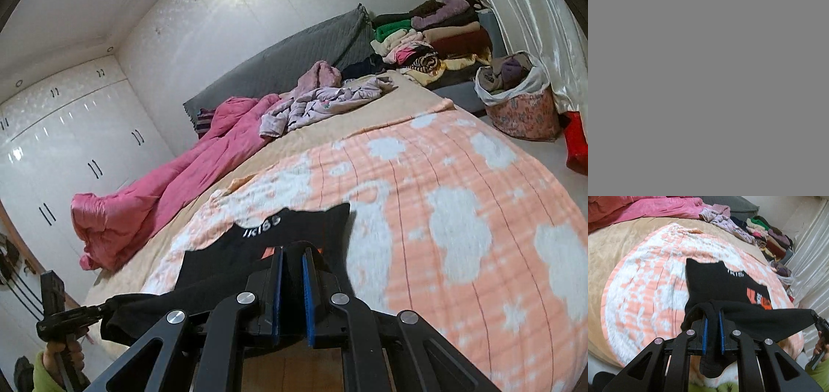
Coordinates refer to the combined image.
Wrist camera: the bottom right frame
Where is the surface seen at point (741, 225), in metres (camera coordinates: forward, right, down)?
(1.522, 0.578, -1.222)

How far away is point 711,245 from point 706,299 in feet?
1.233

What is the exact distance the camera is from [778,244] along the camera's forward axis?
1455 mm

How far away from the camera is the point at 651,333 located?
0.180m

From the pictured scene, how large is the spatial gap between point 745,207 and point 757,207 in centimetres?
27.5

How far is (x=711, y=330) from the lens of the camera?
0.097m

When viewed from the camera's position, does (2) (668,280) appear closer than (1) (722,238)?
Yes

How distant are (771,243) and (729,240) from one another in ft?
4.270

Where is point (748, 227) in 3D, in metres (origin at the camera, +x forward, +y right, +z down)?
(1.527, 0.729, -1.207)

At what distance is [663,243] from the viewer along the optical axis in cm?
36.5

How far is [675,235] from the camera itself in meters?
0.431

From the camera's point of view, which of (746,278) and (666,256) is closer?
(666,256)

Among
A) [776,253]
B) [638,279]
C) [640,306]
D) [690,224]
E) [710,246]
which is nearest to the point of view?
[640,306]

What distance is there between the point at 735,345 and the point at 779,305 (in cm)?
54.3

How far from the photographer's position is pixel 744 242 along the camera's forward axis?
92.4cm

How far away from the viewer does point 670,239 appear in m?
0.399

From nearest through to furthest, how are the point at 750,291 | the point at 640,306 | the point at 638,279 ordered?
1. the point at 640,306
2. the point at 638,279
3. the point at 750,291

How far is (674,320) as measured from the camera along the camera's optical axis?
0.217 m

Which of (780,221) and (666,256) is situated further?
(780,221)

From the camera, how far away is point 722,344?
6.6cm

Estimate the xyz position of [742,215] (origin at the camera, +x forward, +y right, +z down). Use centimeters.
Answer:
(153.0, 65.2, -152.3)

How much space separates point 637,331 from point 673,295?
0.411ft

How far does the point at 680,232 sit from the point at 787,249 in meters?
2.095
